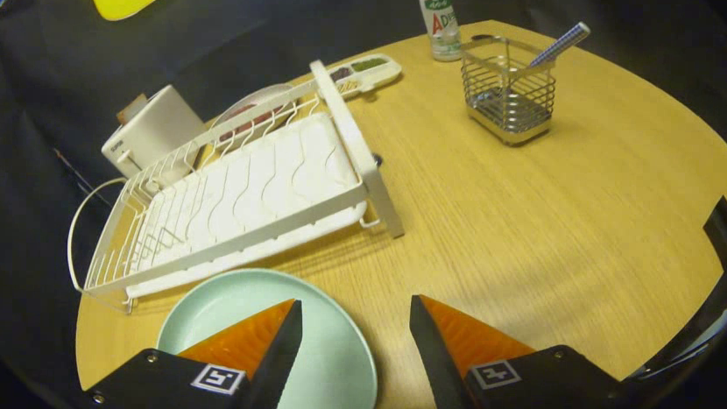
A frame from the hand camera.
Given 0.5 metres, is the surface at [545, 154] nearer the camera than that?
yep
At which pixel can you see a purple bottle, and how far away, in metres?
I don't see the purple bottle anywhere in the frame.
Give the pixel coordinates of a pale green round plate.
[322, 372]
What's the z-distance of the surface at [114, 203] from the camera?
Its depth is about 0.759 metres.
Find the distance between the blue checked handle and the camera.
0.167 metres, roughly.
